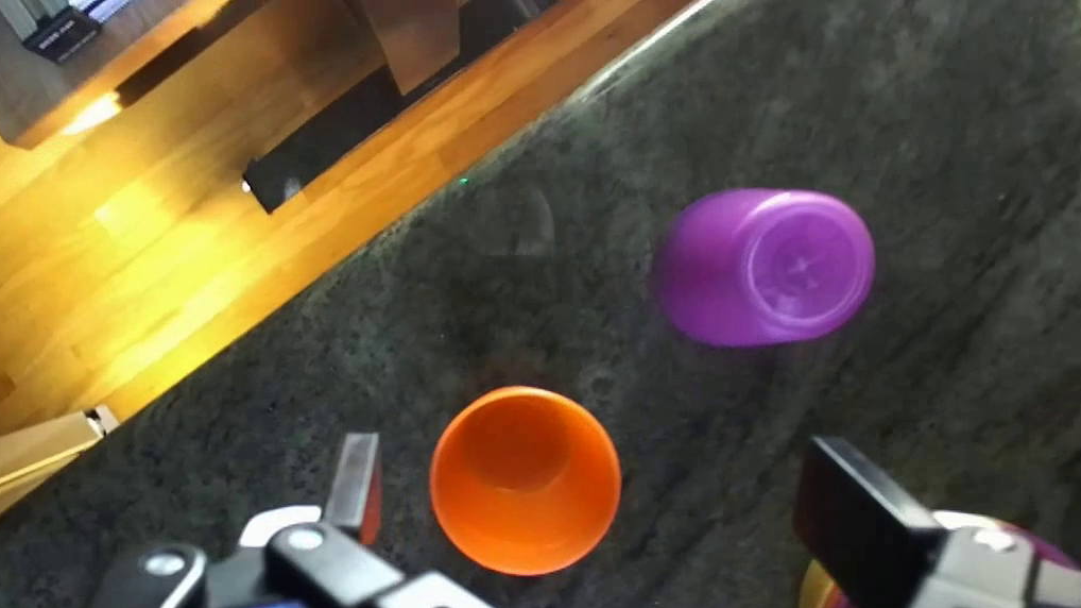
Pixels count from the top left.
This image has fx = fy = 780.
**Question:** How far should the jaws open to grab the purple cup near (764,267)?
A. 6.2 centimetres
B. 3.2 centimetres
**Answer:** A

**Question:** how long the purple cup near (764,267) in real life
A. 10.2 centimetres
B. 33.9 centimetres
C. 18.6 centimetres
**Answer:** A

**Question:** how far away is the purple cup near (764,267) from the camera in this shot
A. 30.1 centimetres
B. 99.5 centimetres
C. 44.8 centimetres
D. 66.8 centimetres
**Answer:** A

